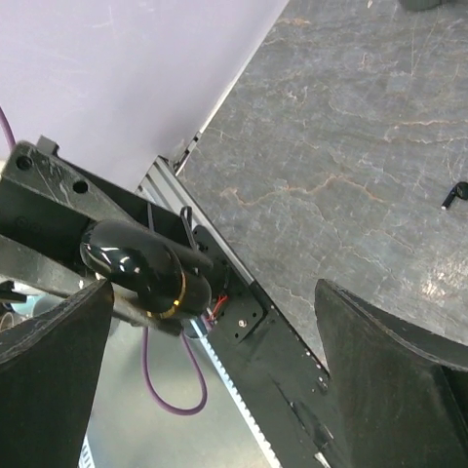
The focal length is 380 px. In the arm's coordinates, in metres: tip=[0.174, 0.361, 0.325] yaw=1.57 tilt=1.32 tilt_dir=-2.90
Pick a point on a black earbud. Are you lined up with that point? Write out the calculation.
Black earbud: pixel (461, 190)
Spot straight below the gripper: (433, 338)
Error right in the picture ≈ 0.055 m
Error up in the picture ≈ 0.135 m
Picture right, in the arm's axes = (cos(yaw), sin(yaw)) = (cos(1.57), sin(1.57)) = (0.001, 1.000)
Picture up, in the arm's axes = (-sin(yaw), cos(yaw)) = (-1.000, 0.001)
Move = error right × picture right + error up × picture up = 0.055 × (0.001, 1.000) + 0.135 × (-1.000, 0.001) = (-0.135, 0.055) m
Goal = tip + move = (0.174, 0.361) + (-0.135, 0.055) = (0.039, 0.416) m
Distance to move = √((-0.135)² + 0.055²) = 0.146 m
Lined up (within 0.02 m)? 0.146 ≥ 0.02, so no
